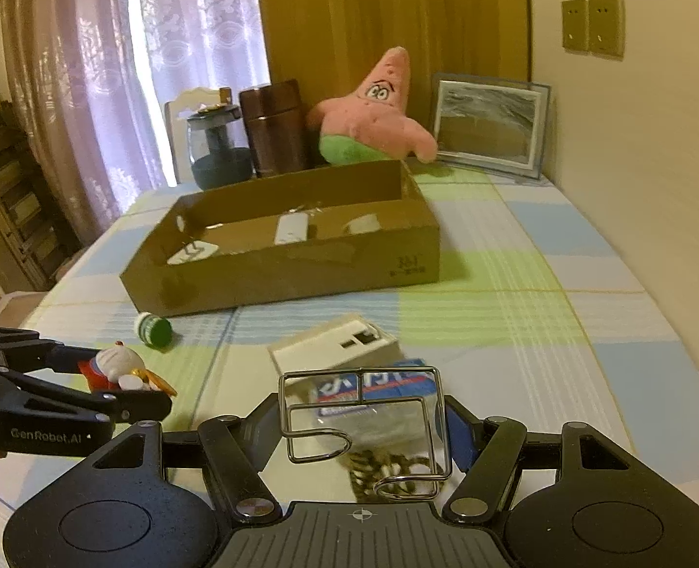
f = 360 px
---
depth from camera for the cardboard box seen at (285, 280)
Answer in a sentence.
The range from the camera to the cardboard box seen at (285, 280) is 351 millimetres.
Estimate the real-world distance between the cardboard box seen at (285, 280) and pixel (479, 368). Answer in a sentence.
The segment joining the cardboard box seen at (285, 280) and pixel (479, 368) has a length of 195 millimetres.
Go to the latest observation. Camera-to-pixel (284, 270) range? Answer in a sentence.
Pixel (284, 270) sits 344 millimetres from the camera.
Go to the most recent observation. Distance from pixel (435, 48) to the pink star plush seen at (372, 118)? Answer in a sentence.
The distance from the pink star plush seen at (372, 118) to pixel (435, 48) is 210 millimetres.
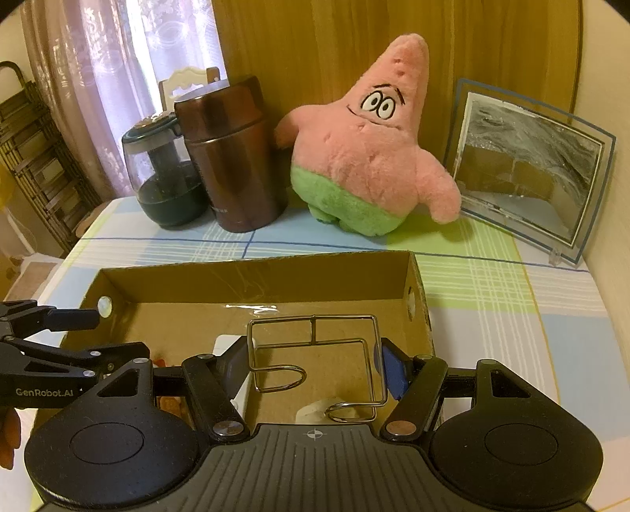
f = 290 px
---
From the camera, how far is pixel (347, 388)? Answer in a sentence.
Pixel (347, 388) has a depth from the camera of 227 millimetres.
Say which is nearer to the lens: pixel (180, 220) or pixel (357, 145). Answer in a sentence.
Out of pixel (180, 220) and pixel (357, 145), closest to the camera is pixel (357, 145).
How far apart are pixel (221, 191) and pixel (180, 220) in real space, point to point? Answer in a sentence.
The distance of pixel (221, 191) from pixel (180, 220) is about 102 millimetres.
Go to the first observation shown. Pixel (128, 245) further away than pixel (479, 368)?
yep
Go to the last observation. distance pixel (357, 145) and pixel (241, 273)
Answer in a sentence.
The actual distance between pixel (357, 145) and pixel (241, 273) is close to 165 millimetres.
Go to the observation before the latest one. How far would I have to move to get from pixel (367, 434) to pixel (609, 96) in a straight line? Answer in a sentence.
The distance of pixel (367, 434) from pixel (609, 96) is about 490 millimetres.
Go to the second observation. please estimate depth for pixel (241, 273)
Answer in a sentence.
The depth of pixel (241, 273) is 266 millimetres.
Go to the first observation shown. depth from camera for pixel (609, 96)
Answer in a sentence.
Measured from the camera, pixel (609, 96) is 340 millimetres away.
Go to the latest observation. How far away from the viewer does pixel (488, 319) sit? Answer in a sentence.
From where the picture was taken, pixel (488, 319) is about 249 millimetres away.
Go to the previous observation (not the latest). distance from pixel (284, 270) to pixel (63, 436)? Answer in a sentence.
The estimated distance from pixel (63, 436) to pixel (284, 270) is 257 millimetres.
